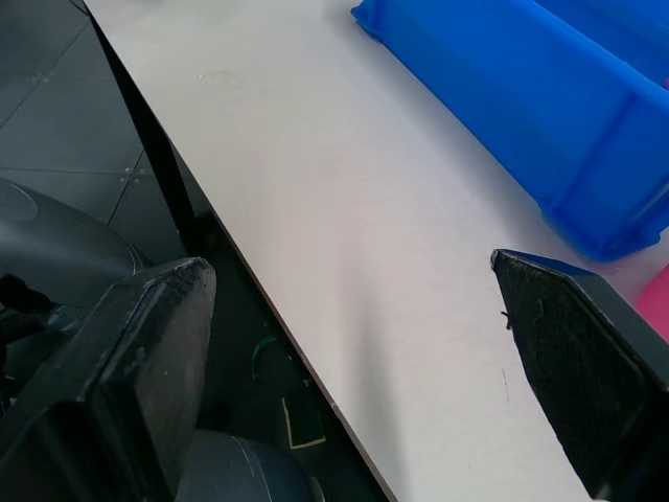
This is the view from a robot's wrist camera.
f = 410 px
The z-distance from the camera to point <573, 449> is 7 cm.
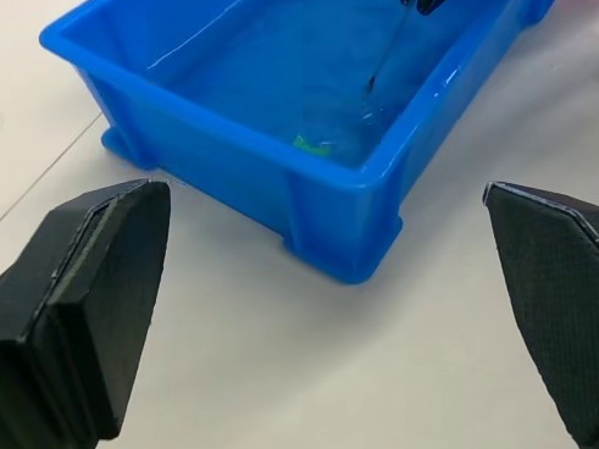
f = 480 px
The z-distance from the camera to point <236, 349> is 21 cm.
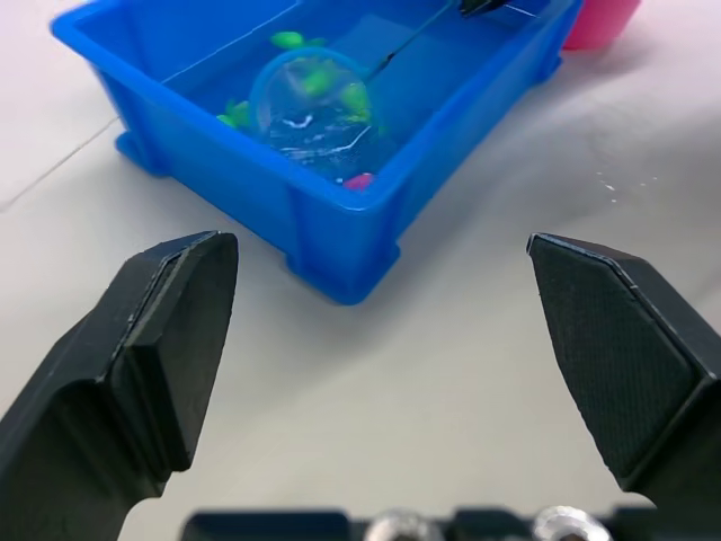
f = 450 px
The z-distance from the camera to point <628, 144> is 28 cm.
